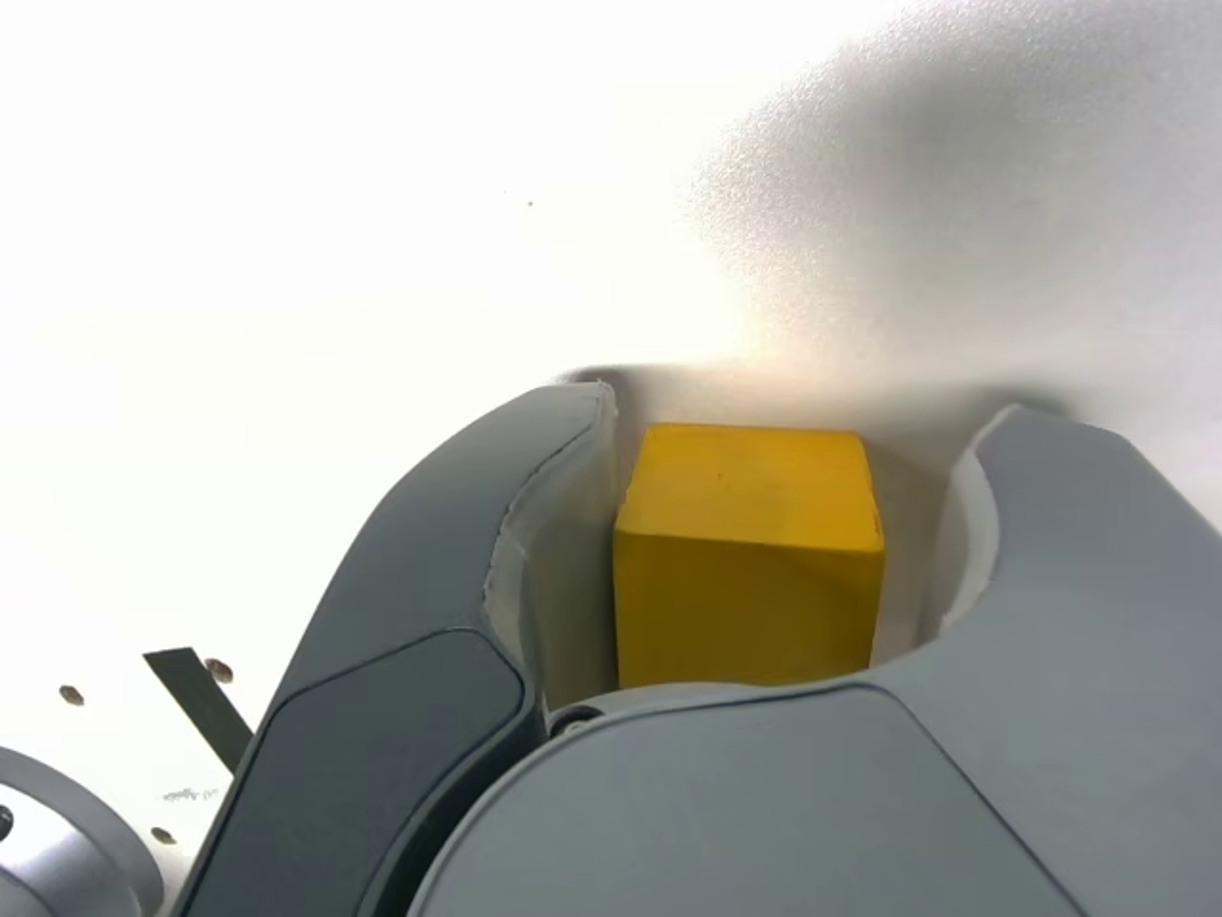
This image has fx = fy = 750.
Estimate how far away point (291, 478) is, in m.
0.175
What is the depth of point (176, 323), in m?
0.162
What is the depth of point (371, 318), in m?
0.151
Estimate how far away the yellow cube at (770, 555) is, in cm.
11.1
